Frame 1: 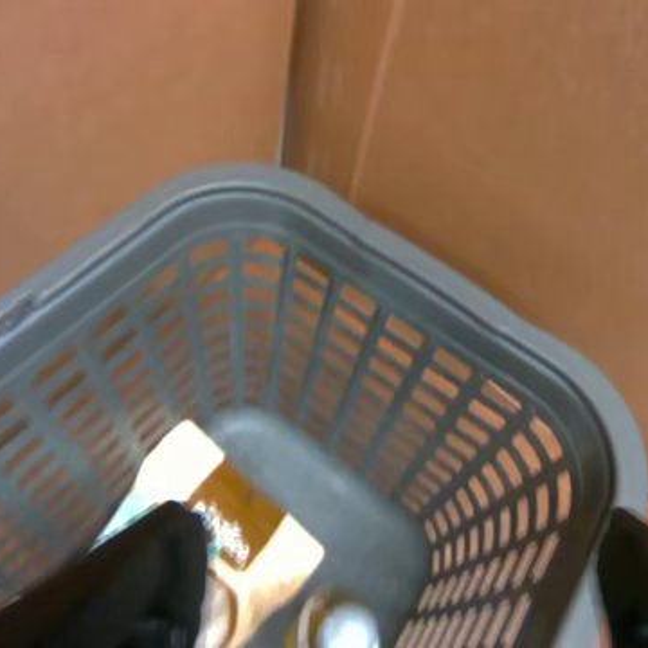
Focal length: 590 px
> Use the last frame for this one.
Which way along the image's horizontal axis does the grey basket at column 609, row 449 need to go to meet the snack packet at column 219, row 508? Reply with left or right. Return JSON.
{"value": "left"}
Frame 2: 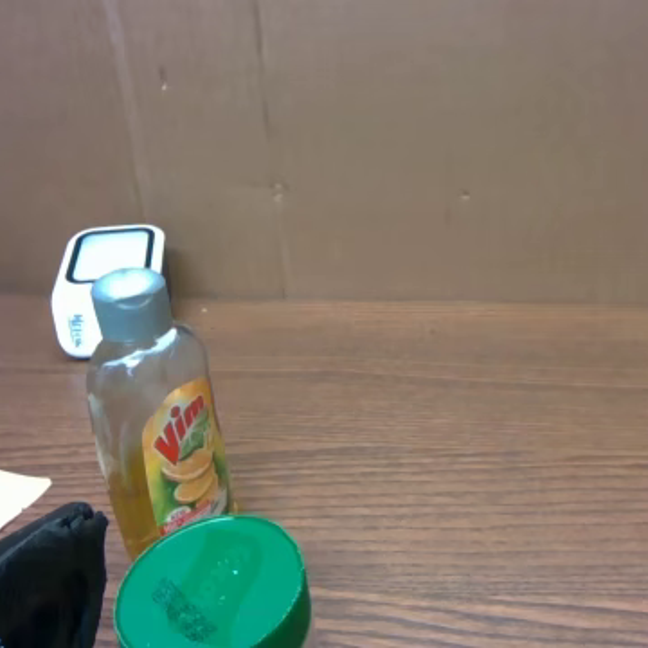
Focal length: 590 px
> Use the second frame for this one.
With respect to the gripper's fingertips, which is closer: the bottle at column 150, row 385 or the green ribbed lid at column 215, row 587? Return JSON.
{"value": "green ribbed lid"}
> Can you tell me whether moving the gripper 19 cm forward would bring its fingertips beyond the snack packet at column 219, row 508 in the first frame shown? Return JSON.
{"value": false}
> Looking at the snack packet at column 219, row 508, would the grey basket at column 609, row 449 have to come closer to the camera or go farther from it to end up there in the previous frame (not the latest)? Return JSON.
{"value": "farther"}
